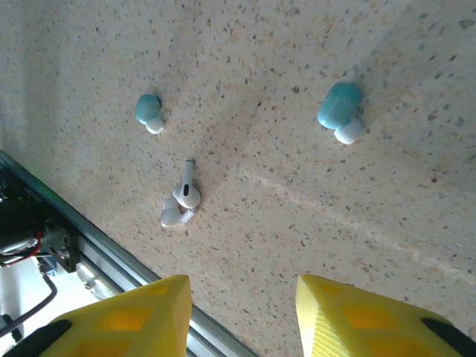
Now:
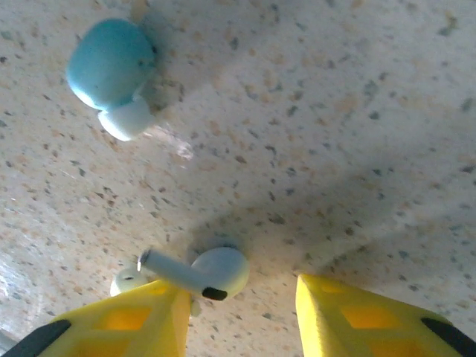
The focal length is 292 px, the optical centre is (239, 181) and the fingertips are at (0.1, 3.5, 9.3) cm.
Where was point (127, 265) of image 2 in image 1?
[167, 195]
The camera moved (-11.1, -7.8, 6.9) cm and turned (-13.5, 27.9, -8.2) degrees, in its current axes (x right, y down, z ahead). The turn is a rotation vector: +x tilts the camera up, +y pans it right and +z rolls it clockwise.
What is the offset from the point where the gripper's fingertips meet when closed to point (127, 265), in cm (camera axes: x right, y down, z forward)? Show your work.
Same point in image 1: (167, 195)
Lens distortion: small
Corrected for the turn = (167, 195) rotated by (13.5, -27.9, 8.2) degrees = (-22, 91)
Disparity in y = 91 - 265 = -174 px
Pixels from centre = 91 - 181 = -90 px
Depth = (focal length * move down - pixels from centre * move ahead) / disparity = (292 * (-7.8) - (-90) * 6.9) / (-174) = (-2277.6 - (-621)) / (-174) = -1656.6 / (-174) = 9.5 cm
Right of the camera = (x - centre x) * depth / focal length = (127 - 239) * 9.5 / 292 = -3.6 cm
Down from the camera = (y - centre y) * depth / focal length = (265 - 181) * 9.5 / 292 = 2.7 cm
Offset = (right, down, depth) - fingertips = (-3.6, 2.7, 9.5) - (0.1, 3.5, 9.3) = (-3.7, -0.8, 0.2) cm
Between the fingers? maybe
